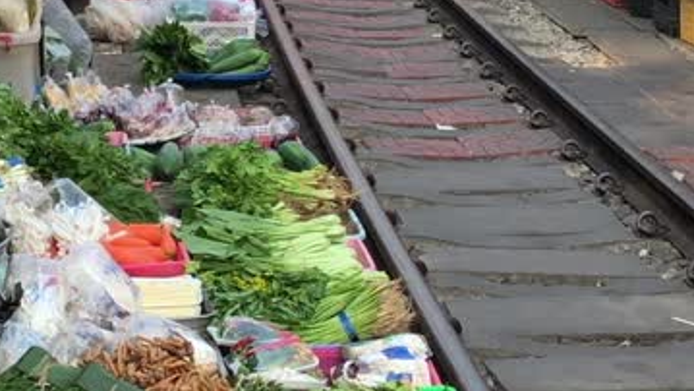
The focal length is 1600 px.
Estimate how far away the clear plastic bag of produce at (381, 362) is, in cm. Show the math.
Endpoints: (341, 365), (431, 365)
Real size ~ 30.4 cm
Apparent size = 431 - 341 = 90 px
Depth = focal length * real size / apparent size = 1600 * 30.4 / 90 = 540.4 cm
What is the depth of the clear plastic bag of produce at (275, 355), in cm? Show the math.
Endpoints: (229, 354), (317, 357)
Real size ~ 28.8 cm
Apparent size = sqrt((317 - 229)**2 + (357 - 354)**2) = 88 px
Depth = focal length * real size / apparent size = 1600 * 28.8 / 88 = 523.6 cm
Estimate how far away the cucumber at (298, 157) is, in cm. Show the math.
Endpoints: (282, 141), (311, 169)
Real size ~ 19.5 cm
Apparent size = sqrt((311 - 282)**2 + (169 - 141)**2) = 40 px
Depth = focal length * real size / apparent size = 1600 * 19.5 / 40 = 780.0 cm
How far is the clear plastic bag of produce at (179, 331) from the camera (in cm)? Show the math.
Endpoints: (127, 325), (223, 361)
Real size ~ 33.9 cm
Apparent size = sqrt((223 - 127)**2 + (361 - 325)**2) = 103 px
Depth = focal length * real size / apparent size = 1600 * 33.9 / 103 = 526.6 cm
